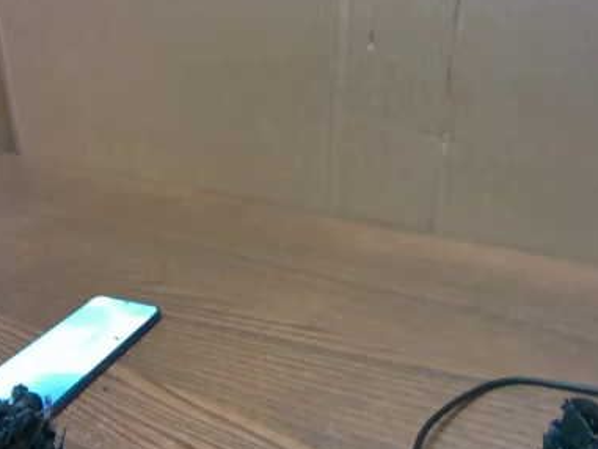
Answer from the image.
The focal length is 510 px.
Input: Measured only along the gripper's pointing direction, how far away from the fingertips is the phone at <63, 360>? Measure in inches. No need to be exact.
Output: Close to 10 in.
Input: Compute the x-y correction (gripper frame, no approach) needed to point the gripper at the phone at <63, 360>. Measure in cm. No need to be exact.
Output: It's 20 cm to the left and 19 cm down.
